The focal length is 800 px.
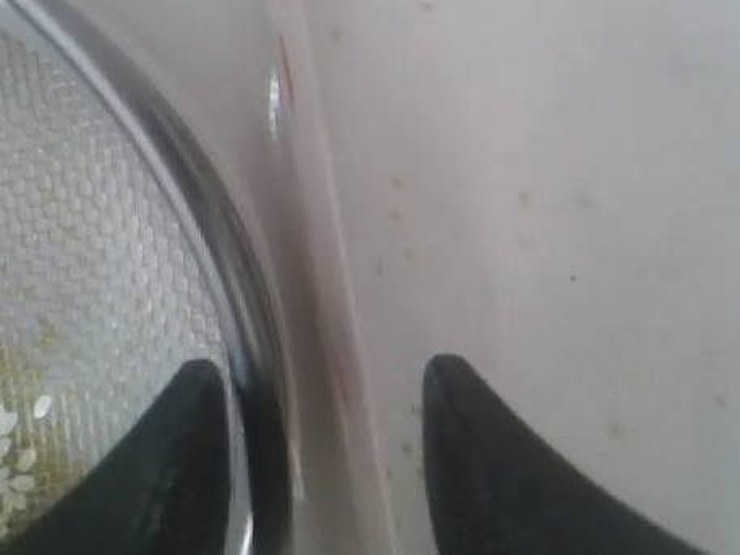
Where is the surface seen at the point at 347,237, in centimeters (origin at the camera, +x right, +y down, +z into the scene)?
(-0.4, -0.8, 15.0)

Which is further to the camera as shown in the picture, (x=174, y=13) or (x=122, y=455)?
(x=174, y=13)

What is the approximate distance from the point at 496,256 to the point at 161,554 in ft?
0.297

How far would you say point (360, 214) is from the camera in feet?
0.491

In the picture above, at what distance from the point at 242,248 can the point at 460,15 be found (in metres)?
0.058

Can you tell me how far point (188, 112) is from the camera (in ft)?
0.481

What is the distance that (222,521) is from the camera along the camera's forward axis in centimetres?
9.1

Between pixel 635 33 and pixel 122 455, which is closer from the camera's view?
pixel 122 455

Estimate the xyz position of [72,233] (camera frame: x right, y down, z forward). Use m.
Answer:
(-0.058, -0.008, 0.152)

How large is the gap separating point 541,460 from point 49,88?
11.3 centimetres

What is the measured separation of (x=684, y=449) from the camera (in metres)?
0.154

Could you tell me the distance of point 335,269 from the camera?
14.8 cm

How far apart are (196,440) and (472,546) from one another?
0.037 meters

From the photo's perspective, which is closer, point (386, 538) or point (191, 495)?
point (191, 495)

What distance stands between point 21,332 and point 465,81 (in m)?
0.099

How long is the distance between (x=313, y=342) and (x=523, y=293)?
0.040m

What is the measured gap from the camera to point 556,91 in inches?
5.66

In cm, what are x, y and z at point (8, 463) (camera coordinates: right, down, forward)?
(-7.1, 3.7, 15.7)

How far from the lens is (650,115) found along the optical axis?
144 mm

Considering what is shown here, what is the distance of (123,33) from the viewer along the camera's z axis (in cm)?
14.4

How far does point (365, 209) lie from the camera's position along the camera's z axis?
0.491 feet
